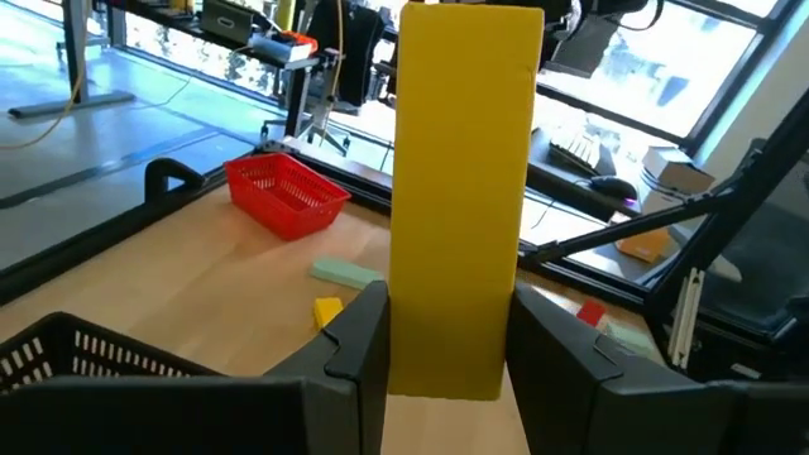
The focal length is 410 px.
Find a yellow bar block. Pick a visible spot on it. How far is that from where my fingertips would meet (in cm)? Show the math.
Where the fingertips would meet: at (446, 302), depth ≈ 11.0 cm
Yellow bar block: at (458, 190), depth ≈ 9.1 cm
Forward = object depth - fingertip depth = 9.1 - 11.0 = -1.9 cm
Right of the fingertips ≈ 0.1 cm
Down from the fingertips ≈ -2.8 cm
Total distance = sqrt(forward^2 + right^2 + down^2) = sqrt((-1.9)^2 + 0.1^2 + (-2.8)^2) = 3.4 cm
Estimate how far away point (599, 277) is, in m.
0.734
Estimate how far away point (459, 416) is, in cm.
41.0
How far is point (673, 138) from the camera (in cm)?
321.5
